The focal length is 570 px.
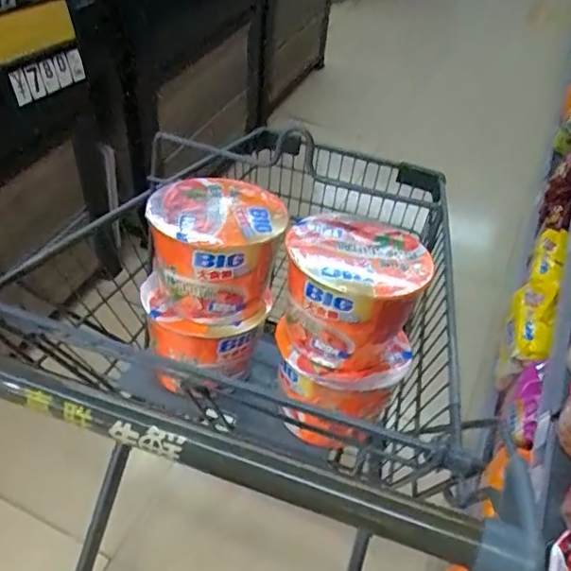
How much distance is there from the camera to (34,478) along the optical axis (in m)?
1.441

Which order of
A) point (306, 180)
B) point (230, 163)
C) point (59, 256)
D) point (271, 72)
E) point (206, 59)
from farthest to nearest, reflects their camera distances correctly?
point (271, 72), point (206, 59), point (306, 180), point (230, 163), point (59, 256)

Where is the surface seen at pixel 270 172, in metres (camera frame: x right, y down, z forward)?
(-0.028, -0.214, 1.083)

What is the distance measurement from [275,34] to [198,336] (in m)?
1.880

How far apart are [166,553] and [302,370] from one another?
844 millimetres

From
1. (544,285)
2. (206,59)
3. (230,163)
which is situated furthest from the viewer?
(206,59)

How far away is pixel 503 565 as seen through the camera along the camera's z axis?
0.999 ft

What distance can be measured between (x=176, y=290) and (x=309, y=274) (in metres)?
0.157

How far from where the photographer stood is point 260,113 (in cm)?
238.3

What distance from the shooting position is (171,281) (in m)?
0.595

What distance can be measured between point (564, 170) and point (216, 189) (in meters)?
1.399

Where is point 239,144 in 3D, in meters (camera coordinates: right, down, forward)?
(-0.080, -0.248, 1.005)

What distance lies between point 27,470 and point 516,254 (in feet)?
5.095

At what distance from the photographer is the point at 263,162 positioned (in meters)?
1.062

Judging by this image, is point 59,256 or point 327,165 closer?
point 59,256

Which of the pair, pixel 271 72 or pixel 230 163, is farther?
pixel 271 72

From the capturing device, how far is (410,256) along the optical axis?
57.3 centimetres

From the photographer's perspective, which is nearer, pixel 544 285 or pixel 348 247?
pixel 348 247

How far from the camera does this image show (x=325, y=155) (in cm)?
109.7

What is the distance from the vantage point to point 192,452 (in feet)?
1.106

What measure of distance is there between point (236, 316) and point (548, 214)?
128.9cm

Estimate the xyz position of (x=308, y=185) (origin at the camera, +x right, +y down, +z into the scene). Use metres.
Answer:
(0.046, -0.199, 1.145)

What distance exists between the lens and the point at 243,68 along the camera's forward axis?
1990 millimetres
